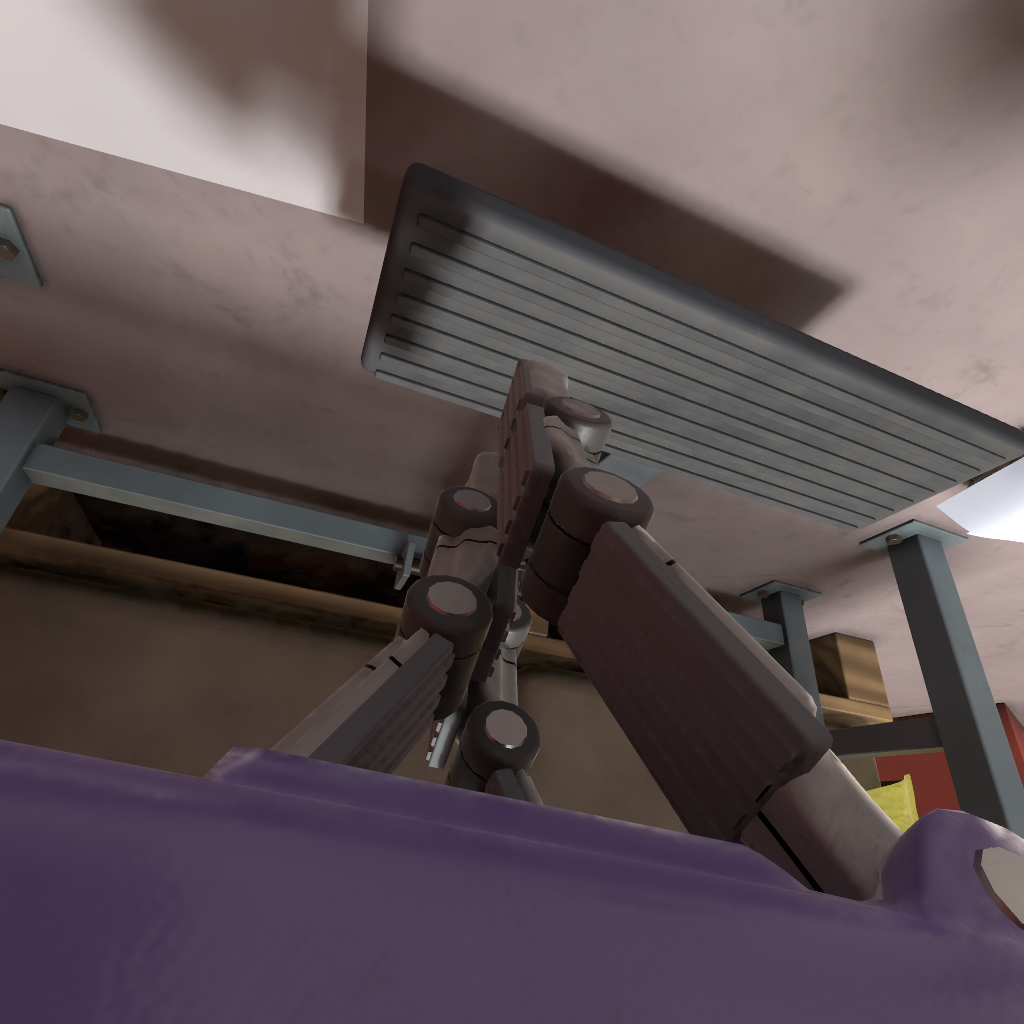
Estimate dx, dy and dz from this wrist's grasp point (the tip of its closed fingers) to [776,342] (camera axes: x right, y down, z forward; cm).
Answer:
(11.4, -7.0, 8.5)

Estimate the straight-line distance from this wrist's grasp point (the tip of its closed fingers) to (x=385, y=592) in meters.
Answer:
0.856

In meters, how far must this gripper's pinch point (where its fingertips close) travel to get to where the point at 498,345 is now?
0.121

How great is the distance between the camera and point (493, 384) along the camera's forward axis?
10.44 inches

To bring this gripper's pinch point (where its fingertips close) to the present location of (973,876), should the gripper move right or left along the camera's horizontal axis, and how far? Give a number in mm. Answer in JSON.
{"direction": "right", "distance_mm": 38}

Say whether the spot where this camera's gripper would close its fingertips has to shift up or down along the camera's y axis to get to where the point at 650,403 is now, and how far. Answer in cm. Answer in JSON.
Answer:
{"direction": "up", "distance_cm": 5.2}

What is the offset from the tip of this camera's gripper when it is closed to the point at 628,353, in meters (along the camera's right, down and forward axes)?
(0.055, -0.068, 0.095)

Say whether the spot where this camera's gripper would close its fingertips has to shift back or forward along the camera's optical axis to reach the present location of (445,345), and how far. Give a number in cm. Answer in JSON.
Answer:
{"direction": "forward", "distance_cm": 9.9}

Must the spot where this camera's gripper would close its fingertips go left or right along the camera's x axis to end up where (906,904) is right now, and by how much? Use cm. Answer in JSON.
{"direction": "right", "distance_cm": 3.2}

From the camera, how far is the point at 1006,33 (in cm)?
26.0

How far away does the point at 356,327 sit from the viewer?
1.467 ft

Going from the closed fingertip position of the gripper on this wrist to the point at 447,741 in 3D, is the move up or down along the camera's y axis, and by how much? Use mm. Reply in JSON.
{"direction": "down", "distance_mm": 47}

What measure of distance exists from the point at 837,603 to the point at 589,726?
0.438 m

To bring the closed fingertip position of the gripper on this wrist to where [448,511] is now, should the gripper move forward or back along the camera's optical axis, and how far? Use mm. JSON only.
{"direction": "back", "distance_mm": 27}

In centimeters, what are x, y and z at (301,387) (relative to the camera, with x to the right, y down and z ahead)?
(-19.4, -11.5, 51.6)

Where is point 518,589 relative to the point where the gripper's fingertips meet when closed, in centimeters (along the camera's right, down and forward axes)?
(1.2, 8.7, 48.0)

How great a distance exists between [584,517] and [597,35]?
30.5 cm

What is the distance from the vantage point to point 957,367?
1.423ft

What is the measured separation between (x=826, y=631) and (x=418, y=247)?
99.5 centimetres

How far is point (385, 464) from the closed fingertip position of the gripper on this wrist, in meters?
0.491
